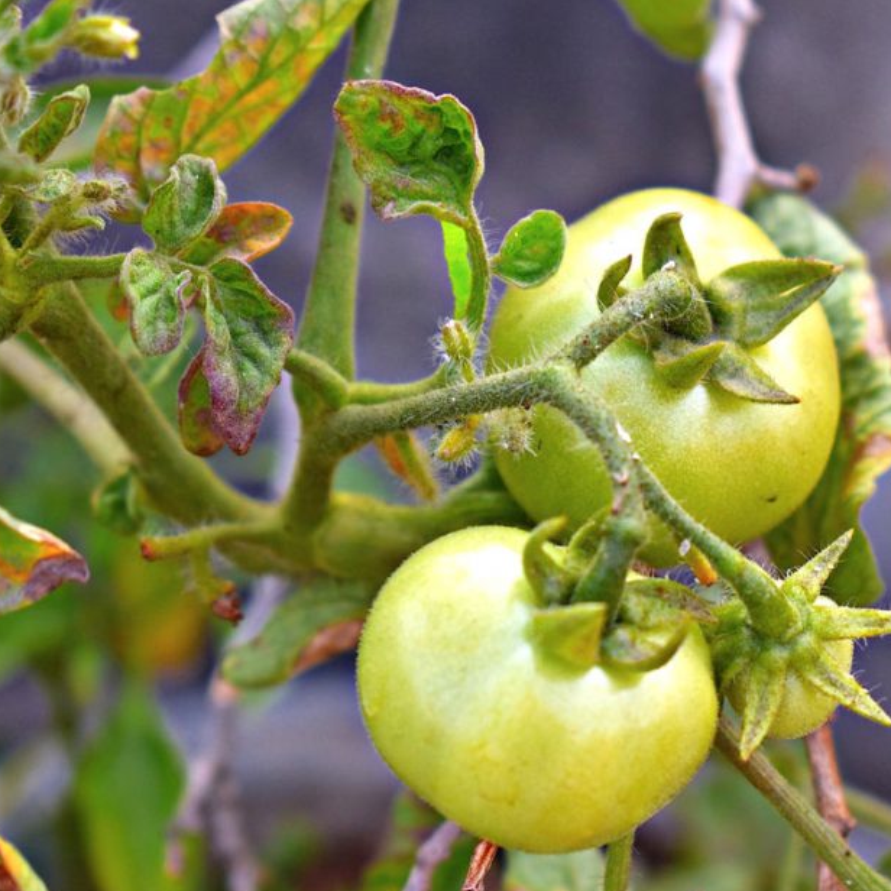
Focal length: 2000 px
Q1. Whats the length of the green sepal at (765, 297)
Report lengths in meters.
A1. I'd put the green sepal at (765, 297) at 0.020 metres.

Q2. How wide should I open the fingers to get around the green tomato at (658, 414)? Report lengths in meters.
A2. Approximately 0.053 metres.

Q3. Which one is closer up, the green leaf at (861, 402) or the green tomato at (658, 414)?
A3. Going with the green tomato.

